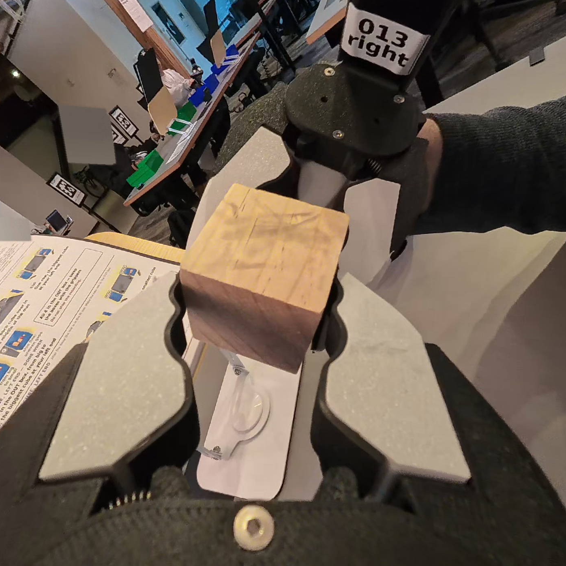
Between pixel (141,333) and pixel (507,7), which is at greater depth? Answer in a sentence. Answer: Pixel (507,7) is further away.
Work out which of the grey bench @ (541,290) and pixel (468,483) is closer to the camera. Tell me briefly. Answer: Pixel (468,483), it seems.
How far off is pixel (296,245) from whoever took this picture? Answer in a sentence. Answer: Pixel (296,245) sits about 0.121 m away.
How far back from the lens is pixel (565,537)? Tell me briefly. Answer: Around 0.053 m.
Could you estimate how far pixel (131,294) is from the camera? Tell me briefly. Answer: 0.426 m from the camera.
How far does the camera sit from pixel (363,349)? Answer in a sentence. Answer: The depth is 0.089 m.
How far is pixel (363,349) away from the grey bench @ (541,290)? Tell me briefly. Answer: 0.382 m
